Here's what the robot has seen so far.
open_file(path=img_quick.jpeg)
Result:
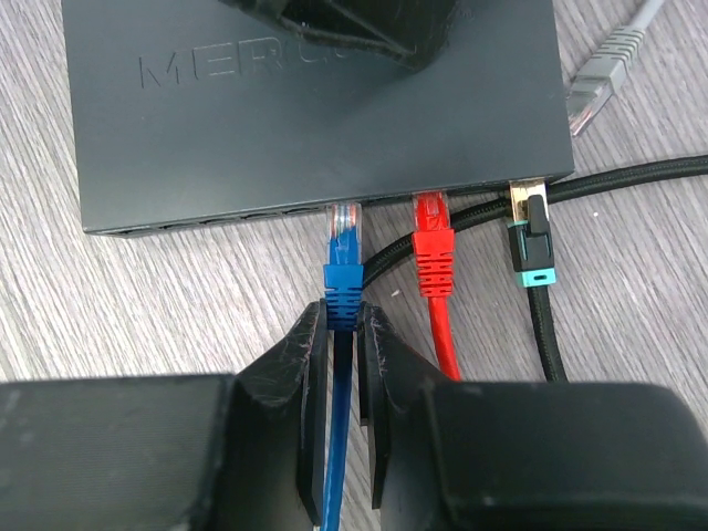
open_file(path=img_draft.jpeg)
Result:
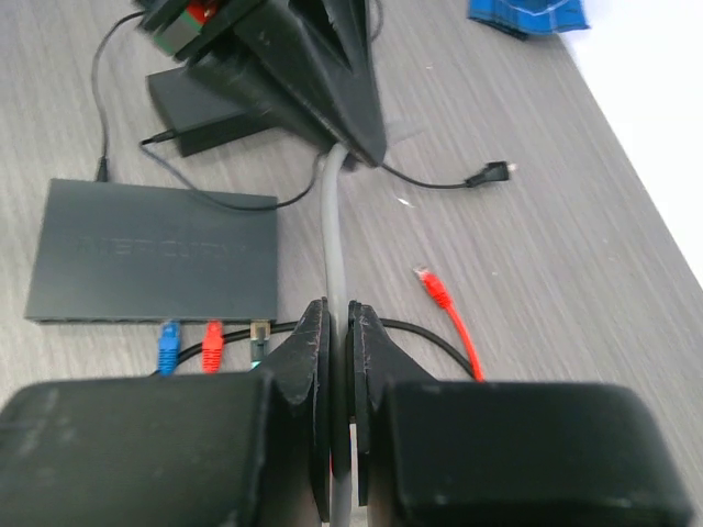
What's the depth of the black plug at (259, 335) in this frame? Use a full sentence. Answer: The estimated depth of the black plug at (259, 335) from the camera is 31.0 cm.
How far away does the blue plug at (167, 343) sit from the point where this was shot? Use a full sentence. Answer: The camera is separated from the blue plug at (167, 343) by 29.1 cm.
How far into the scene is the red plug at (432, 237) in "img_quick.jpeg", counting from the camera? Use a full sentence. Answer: From the lens, the red plug at (432, 237) in "img_quick.jpeg" is about 14.1 cm away.
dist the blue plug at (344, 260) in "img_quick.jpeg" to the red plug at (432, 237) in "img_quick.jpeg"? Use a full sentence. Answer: The 3D distance between the blue plug at (344, 260) in "img_quick.jpeg" and the red plug at (432, 237) in "img_quick.jpeg" comes to 2.9 cm.
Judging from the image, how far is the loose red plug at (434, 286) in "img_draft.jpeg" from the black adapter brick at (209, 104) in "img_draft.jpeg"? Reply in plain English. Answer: Straight-line distance, the loose red plug at (434, 286) in "img_draft.jpeg" to the black adapter brick at (209, 104) in "img_draft.jpeg": 23.7 cm.
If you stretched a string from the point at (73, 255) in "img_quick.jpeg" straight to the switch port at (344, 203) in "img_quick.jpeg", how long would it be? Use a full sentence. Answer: The distance of the point at (73, 255) in "img_quick.jpeg" from the switch port at (344, 203) in "img_quick.jpeg" is about 11.0 cm.
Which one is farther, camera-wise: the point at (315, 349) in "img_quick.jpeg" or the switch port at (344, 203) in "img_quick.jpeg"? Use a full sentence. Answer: Of the point at (315, 349) in "img_quick.jpeg" and the switch port at (344, 203) in "img_quick.jpeg", the one farther from the camera is the switch port at (344, 203) in "img_quick.jpeg".
